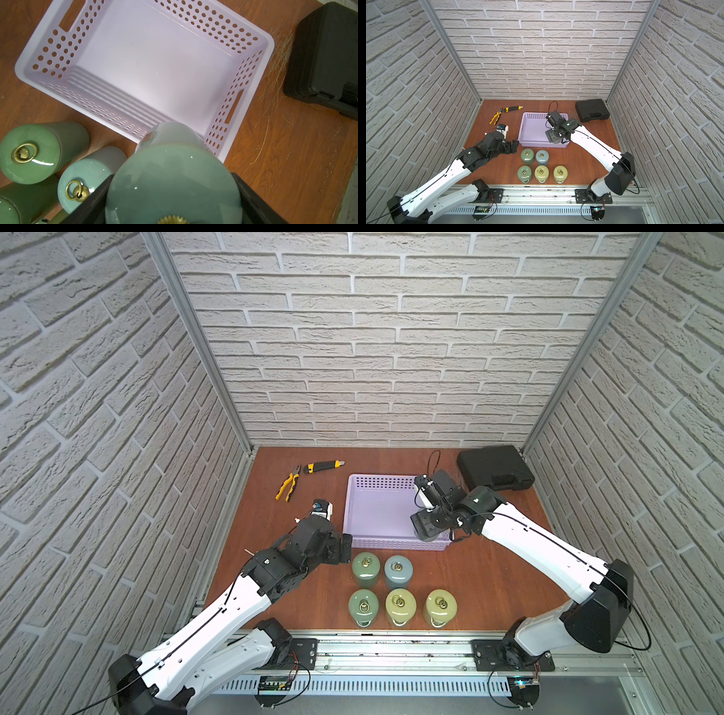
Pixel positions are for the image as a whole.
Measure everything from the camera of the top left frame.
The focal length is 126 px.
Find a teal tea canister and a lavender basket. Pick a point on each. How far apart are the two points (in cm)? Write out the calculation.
Teal tea canister: pixel (172, 186), depth ≈ 6.2 cm
Lavender basket: pixel (155, 58), depth ≈ 27.6 cm
Offset in the image plane ≈ 14.6 cm
Depth offset = 27.6 - 6.2 = 21.4 cm
Distance = √(offset in the image plane² + depth offset²) = √(14.6² + 21.4²) = 25.9 cm
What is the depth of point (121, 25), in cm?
27.1
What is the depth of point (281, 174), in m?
0.298
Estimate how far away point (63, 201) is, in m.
0.171
